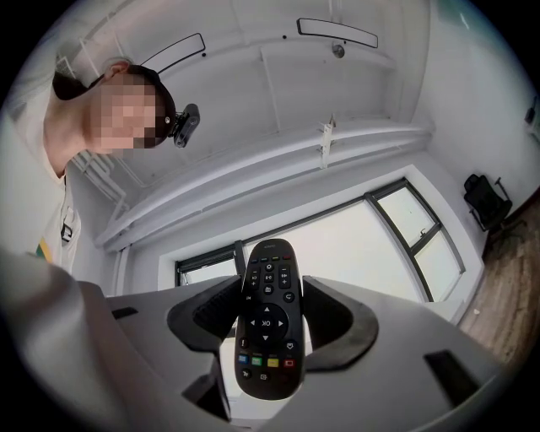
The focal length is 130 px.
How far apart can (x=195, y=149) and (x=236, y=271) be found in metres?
1.85

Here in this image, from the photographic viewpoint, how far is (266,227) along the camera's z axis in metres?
1.30

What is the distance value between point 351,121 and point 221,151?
7.527 ft

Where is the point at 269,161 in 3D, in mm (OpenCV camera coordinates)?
(-18, -441, 1005)

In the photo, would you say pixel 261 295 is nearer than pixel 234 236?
Yes

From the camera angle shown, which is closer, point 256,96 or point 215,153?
point 256,96

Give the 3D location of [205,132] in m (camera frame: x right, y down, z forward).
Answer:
(-0.960, -1.189, 1.534)

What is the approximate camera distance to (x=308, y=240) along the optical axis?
51.39 inches

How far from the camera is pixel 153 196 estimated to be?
842mm

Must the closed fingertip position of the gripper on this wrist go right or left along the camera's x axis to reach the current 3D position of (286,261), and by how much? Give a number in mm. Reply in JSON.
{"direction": "right", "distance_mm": 20}

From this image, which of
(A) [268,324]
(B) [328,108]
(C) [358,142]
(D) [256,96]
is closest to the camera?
(A) [268,324]

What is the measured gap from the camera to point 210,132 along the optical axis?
5.126ft

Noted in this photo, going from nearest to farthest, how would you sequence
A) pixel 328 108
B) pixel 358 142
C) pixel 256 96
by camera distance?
pixel 358 142, pixel 256 96, pixel 328 108

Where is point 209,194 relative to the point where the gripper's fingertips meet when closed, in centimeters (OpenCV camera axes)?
(-51.3, -22.4, 89.1)

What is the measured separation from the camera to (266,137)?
1.77 metres

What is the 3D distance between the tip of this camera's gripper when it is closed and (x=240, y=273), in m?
1.23

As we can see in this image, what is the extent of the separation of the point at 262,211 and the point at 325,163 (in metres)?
0.74

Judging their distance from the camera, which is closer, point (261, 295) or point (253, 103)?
point (261, 295)

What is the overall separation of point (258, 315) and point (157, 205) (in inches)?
50.03

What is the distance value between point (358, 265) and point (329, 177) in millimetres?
949

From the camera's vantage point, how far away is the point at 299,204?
3.820ft

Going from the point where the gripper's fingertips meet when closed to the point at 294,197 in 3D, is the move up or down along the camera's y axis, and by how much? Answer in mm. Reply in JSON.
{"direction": "up", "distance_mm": 218}

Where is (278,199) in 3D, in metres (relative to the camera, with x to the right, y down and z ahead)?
(0.062, -0.151, 1.241)

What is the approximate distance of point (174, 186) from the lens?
2.767 ft

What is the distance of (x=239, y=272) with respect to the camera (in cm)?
118.5

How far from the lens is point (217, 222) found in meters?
1.24

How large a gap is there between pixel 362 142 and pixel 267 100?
1355 mm
